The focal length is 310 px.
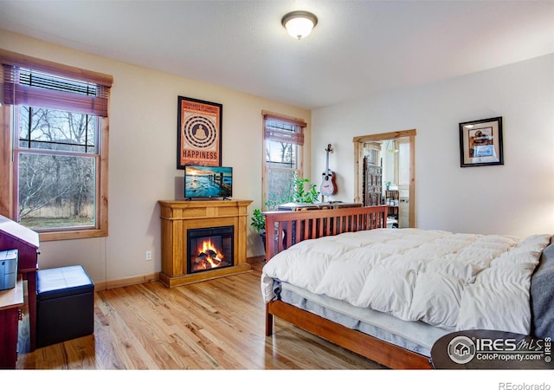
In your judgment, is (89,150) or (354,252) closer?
(354,252)

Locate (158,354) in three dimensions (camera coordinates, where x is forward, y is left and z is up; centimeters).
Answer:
(207, 80, -108)

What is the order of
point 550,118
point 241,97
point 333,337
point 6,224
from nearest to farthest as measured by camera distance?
point 333,337 → point 6,224 → point 550,118 → point 241,97

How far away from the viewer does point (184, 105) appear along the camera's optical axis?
403 centimetres

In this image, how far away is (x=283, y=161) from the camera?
534 centimetres

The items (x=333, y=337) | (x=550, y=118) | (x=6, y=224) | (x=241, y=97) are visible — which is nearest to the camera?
(x=333, y=337)

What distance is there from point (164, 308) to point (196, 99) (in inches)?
106

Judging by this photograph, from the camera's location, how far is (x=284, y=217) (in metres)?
2.36

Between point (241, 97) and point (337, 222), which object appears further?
point (241, 97)

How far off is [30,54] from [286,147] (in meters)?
3.56

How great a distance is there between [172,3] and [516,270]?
2863mm

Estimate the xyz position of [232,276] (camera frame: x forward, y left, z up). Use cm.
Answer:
(397, 58, -106)

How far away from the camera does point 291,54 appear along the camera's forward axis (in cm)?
330

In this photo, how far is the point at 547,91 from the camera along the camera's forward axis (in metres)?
3.30

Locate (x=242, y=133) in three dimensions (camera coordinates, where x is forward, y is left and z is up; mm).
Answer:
(4668, 520, 942)

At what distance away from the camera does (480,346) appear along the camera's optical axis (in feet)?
3.63

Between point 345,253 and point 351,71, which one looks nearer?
point 345,253

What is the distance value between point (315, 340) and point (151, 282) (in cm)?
228

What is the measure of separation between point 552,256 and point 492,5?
78.5 inches

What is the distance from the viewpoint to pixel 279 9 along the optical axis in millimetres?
2484

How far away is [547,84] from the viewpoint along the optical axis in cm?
330

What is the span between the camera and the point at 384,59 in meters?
3.41

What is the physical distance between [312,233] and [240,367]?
1.16 m
